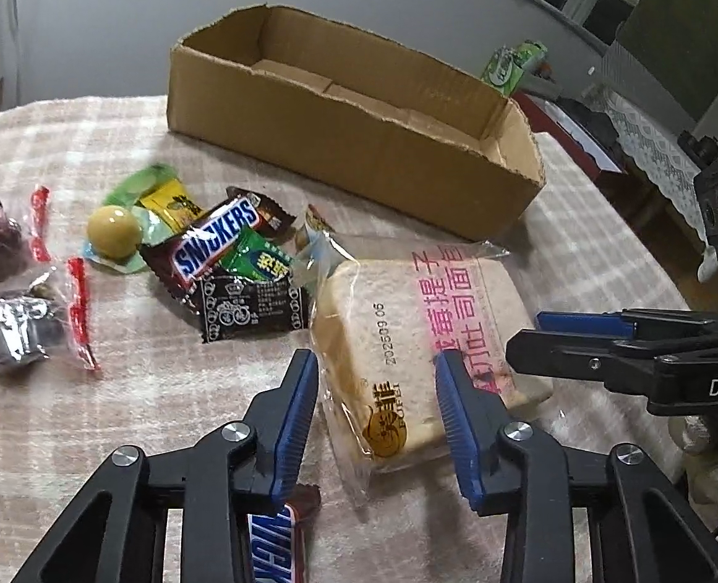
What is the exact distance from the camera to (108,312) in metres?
0.145

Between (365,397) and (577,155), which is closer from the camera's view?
(365,397)

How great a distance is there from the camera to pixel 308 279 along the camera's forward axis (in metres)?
0.173

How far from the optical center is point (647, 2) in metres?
0.633

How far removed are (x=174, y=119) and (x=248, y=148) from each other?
5.9cm

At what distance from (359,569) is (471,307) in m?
0.118

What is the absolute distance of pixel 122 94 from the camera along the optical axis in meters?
0.543

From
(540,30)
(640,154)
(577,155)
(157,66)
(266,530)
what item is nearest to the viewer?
(266,530)

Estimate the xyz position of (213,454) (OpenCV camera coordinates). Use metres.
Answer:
(-0.031, 0.035, 0.073)

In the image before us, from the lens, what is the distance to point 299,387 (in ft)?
0.334

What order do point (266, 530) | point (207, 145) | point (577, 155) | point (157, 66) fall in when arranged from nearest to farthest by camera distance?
point (266, 530), point (207, 145), point (157, 66), point (577, 155)

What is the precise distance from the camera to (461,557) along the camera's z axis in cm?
12.9

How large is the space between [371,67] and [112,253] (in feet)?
0.925

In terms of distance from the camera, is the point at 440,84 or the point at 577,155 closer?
the point at 440,84

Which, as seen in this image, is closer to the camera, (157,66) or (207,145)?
(207,145)

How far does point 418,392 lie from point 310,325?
0.059 m

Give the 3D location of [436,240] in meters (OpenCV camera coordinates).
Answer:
(0.051, -0.033, 0.245)

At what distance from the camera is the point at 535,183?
0.676ft

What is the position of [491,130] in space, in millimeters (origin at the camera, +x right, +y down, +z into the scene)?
(130, -158, 335)

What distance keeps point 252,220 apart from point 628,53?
1353 millimetres

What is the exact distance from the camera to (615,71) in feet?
2.921

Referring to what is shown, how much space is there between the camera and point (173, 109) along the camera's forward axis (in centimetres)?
20.8

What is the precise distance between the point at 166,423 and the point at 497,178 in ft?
0.694
